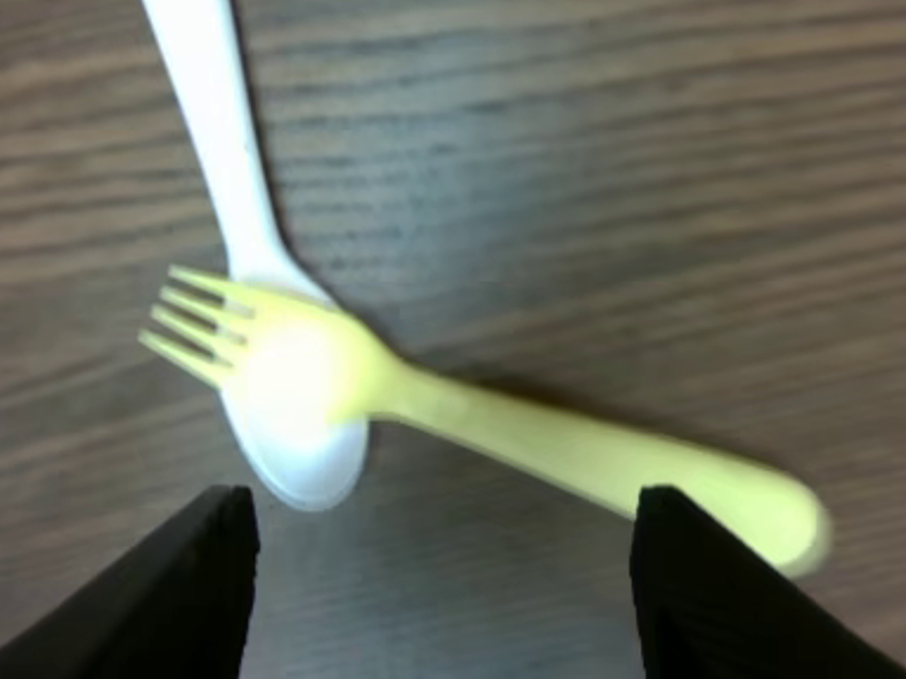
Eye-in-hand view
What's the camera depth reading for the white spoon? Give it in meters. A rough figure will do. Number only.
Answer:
0.17
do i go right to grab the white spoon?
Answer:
No.
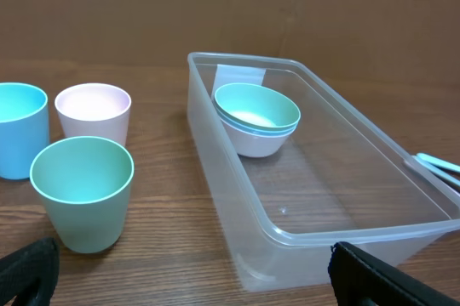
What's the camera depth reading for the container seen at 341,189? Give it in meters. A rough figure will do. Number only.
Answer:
0.34
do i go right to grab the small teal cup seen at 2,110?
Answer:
No.
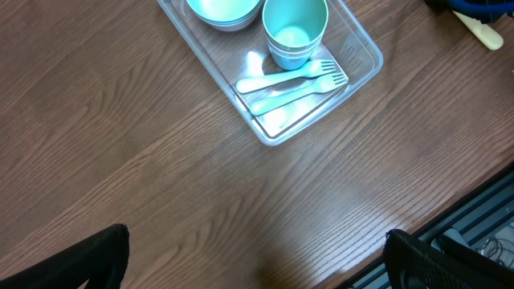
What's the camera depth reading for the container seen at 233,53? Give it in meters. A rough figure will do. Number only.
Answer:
0.43
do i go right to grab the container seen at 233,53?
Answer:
No.
